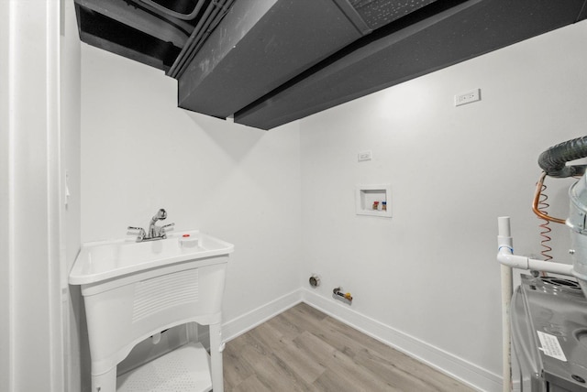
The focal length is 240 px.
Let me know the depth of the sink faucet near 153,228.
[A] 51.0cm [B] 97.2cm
B

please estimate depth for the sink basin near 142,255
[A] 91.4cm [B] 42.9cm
A

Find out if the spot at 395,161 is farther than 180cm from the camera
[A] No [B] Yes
A

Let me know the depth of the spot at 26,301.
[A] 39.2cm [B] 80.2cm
A

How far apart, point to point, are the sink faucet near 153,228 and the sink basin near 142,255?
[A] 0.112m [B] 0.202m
A

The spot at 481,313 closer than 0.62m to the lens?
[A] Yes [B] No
B

